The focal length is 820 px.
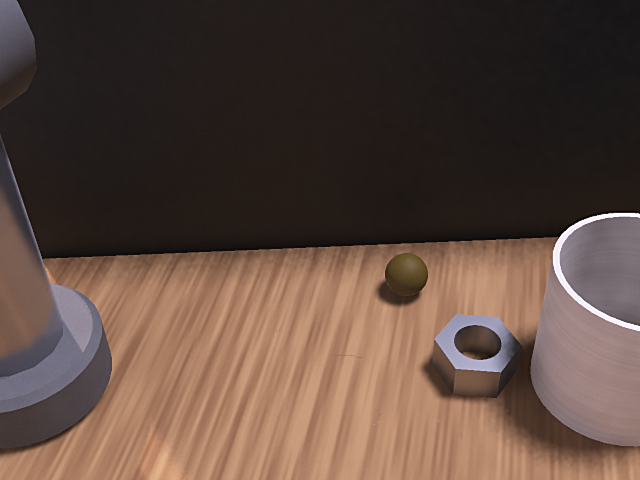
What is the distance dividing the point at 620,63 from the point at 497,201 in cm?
10.6

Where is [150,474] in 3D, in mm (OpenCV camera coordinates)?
(-81, 112, 392)

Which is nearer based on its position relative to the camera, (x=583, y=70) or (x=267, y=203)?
(x=583, y=70)

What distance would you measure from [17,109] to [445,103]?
0.768 ft

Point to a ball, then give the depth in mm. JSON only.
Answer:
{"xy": [406, 274], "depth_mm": 463}

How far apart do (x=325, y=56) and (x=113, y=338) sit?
0.196 metres

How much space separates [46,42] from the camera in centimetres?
42.1

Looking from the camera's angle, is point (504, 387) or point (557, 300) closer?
point (557, 300)

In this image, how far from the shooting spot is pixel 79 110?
0.448m

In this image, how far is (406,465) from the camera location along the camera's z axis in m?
0.392

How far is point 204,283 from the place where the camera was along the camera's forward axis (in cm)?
49.4

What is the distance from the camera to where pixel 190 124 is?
0.455 meters

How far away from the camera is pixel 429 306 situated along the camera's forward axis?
473 millimetres

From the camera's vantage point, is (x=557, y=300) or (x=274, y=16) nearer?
(x=557, y=300)

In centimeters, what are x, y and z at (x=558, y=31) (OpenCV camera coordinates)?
(12.4, -10.8, 42.5)

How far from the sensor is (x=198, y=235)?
1.664ft

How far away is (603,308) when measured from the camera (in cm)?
44.7

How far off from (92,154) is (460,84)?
21.0cm
